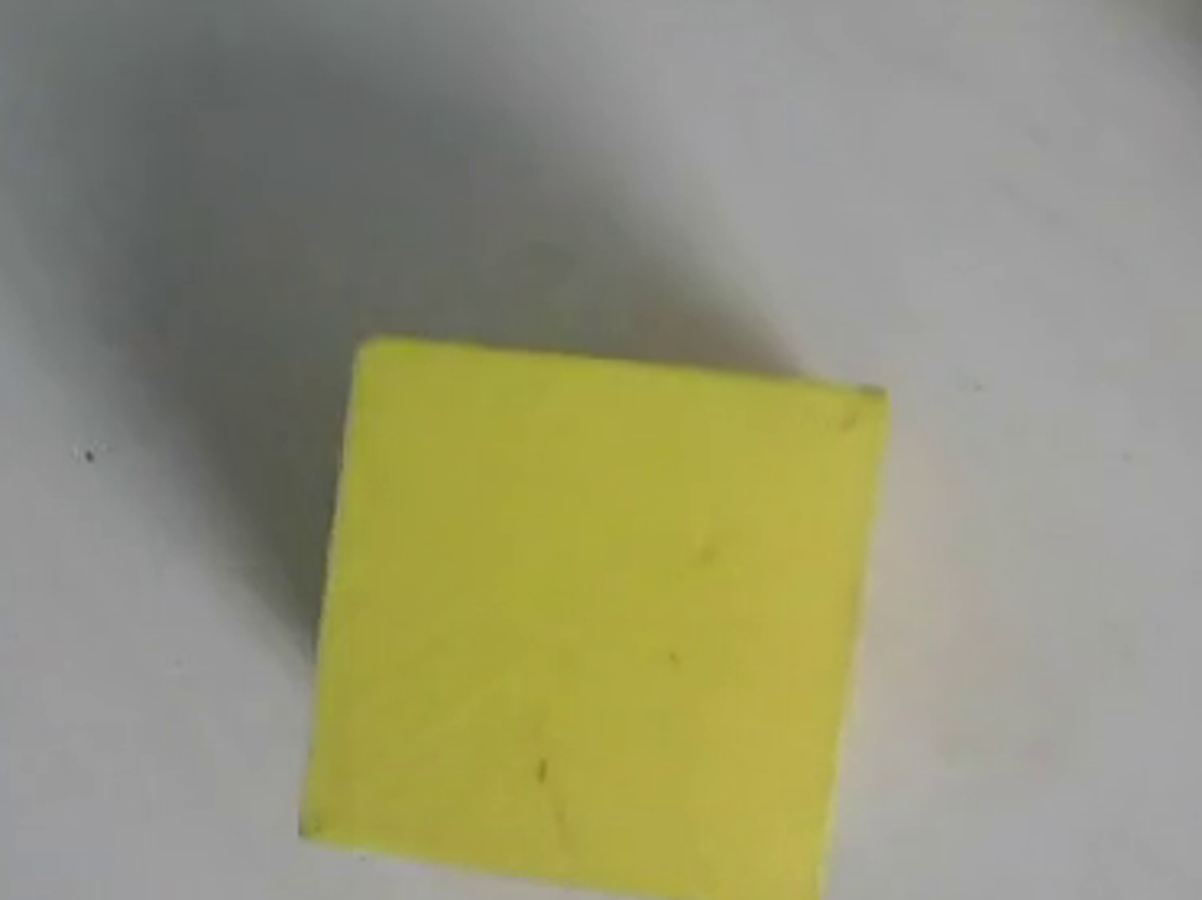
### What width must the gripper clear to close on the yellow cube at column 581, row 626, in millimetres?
59 millimetres

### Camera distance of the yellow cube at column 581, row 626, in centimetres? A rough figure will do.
18 centimetres

